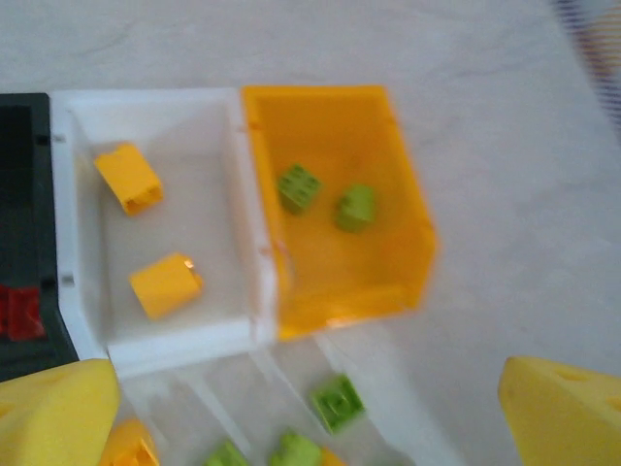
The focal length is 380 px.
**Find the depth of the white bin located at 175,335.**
The depth of the white bin located at 175,335 is 24.3 centimetres.

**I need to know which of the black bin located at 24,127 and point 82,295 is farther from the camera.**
Of the black bin located at 24,127 and point 82,295, the camera is farther from the black bin located at 24,127.

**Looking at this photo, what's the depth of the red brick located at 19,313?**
The red brick located at 19,313 has a depth from the camera of 24.2 centimetres.

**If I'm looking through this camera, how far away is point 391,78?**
From the lens, point 391,78 is about 42.0 centimetres away.

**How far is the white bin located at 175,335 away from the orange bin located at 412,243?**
The white bin located at 175,335 and the orange bin located at 412,243 are 18.1 centimetres apart.

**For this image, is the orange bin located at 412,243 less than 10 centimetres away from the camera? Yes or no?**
no

